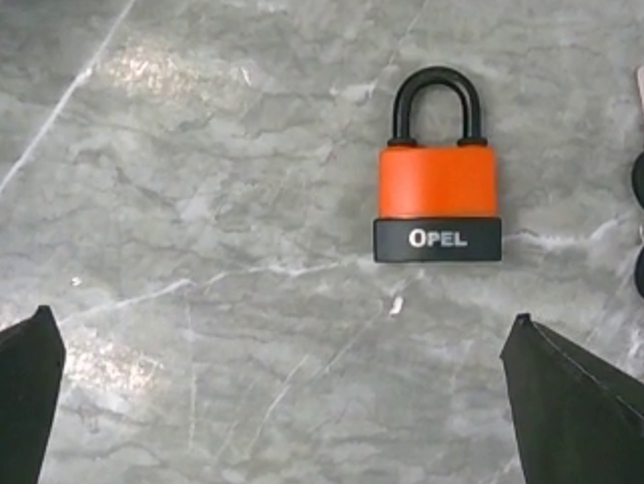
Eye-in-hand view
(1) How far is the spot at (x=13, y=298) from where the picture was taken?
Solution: 322 mm
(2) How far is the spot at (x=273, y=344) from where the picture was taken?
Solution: 313 mm
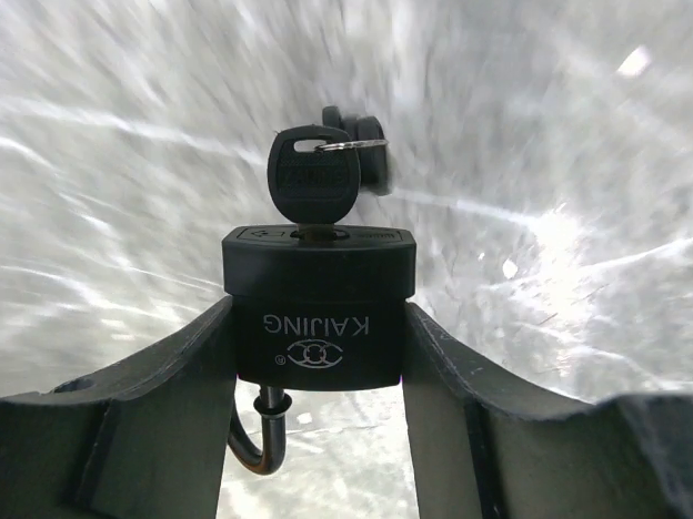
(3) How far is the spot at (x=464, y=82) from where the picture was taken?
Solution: 206 mm
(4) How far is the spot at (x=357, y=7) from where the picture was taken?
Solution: 207 mm
